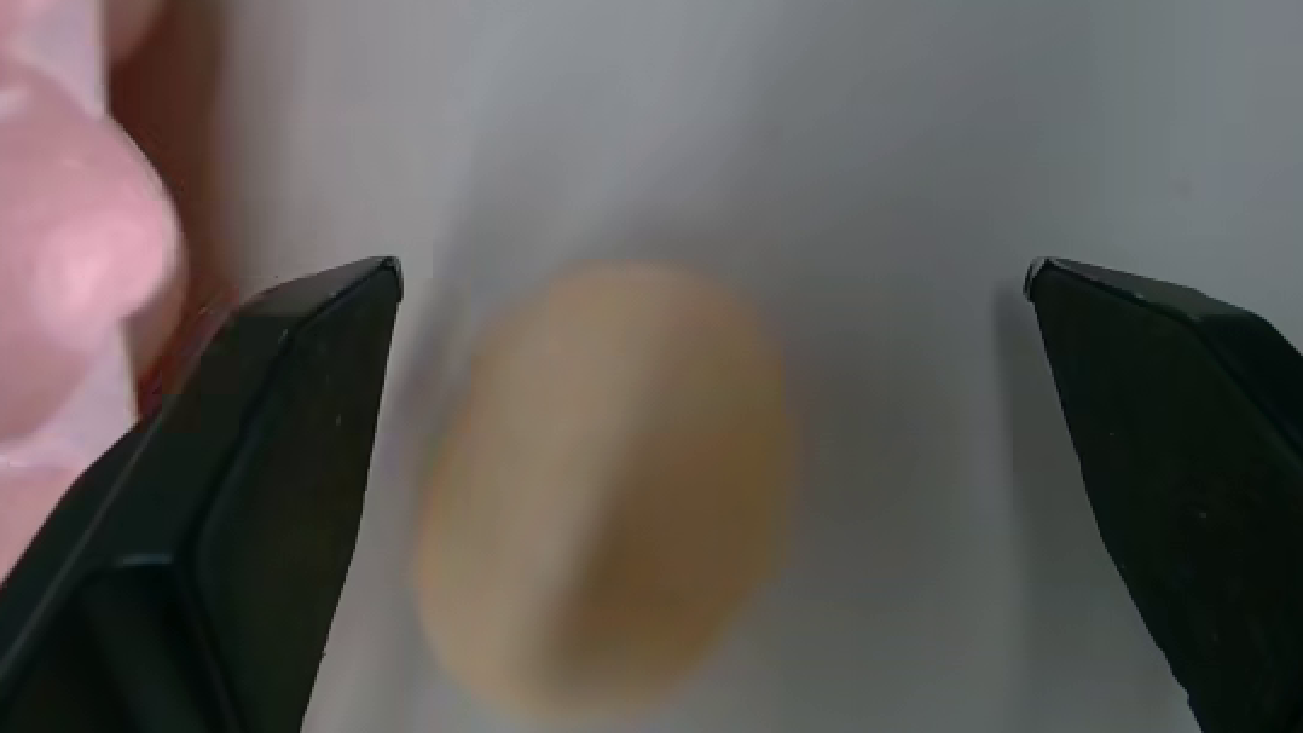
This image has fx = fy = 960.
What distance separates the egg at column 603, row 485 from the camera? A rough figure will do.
Estimated at 10 cm.
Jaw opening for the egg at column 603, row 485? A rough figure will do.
It measures about 4 cm.
